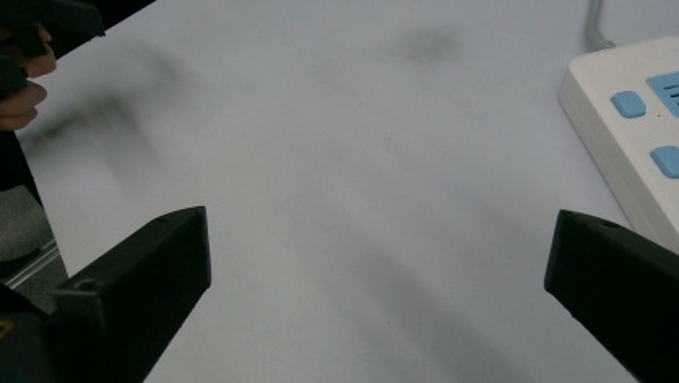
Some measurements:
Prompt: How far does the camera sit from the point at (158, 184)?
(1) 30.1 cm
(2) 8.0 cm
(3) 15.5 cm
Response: (1) 30.1 cm

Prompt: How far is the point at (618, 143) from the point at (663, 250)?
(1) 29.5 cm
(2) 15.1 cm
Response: (2) 15.1 cm

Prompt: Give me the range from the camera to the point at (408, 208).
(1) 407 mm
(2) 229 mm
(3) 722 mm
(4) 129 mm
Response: (2) 229 mm

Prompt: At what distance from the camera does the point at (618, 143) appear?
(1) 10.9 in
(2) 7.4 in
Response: (2) 7.4 in

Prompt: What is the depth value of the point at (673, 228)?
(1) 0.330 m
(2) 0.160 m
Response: (2) 0.160 m

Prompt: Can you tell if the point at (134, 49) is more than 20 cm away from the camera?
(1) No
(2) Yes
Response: (2) Yes

